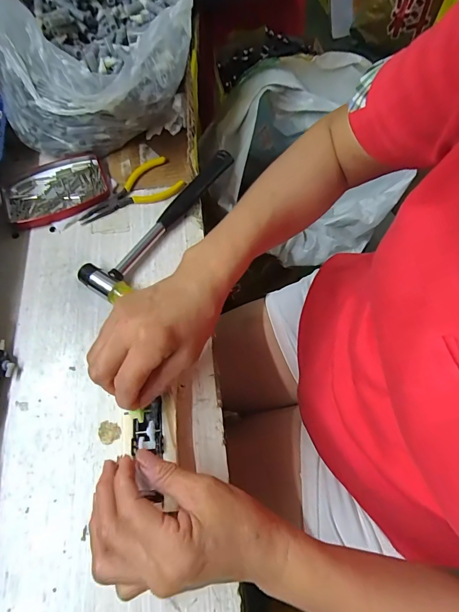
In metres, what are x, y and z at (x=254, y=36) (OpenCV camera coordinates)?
(0.074, -0.825, 1.078)

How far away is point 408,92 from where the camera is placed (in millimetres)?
238

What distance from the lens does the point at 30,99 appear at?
0.370 metres

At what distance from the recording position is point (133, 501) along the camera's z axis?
20.2 cm

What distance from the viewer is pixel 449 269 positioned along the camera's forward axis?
0.214 metres

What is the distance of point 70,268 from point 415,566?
393 millimetres

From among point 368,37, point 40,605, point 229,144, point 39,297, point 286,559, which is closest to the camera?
point 286,559

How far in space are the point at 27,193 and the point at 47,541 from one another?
0.374 m

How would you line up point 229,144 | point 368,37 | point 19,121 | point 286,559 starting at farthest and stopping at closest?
point 368,37 → point 229,144 → point 19,121 → point 286,559

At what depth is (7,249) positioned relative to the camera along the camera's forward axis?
0.391 meters

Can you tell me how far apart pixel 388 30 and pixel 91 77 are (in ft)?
5.661

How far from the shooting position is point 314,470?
0.388 metres

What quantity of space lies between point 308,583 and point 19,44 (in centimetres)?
49.7

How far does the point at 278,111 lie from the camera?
0.605 metres

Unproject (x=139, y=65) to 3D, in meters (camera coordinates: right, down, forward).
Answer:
(-0.091, -0.243, 0.348)

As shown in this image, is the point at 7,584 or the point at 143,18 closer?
the point at 7,584

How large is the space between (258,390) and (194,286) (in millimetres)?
268

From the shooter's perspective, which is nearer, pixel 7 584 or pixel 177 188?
pixel 7 584

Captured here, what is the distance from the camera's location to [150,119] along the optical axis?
416 mm

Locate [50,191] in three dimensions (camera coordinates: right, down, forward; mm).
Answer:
(-222, -142, 422)

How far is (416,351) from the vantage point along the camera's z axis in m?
0.230

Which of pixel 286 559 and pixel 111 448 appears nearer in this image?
pixel 286 559

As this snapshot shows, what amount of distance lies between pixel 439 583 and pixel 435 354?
15.4 cm
